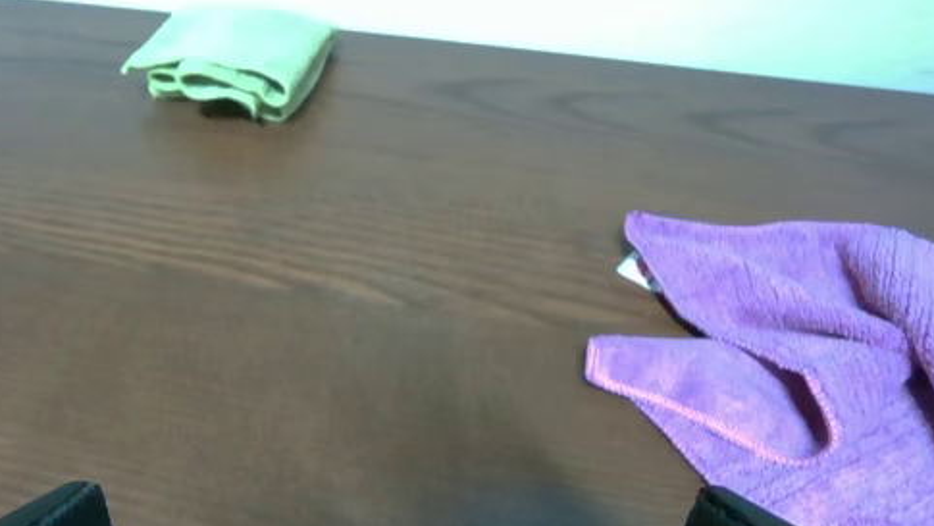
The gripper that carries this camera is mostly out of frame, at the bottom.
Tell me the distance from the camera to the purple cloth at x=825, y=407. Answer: about 10.4 inches
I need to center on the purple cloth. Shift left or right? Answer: right
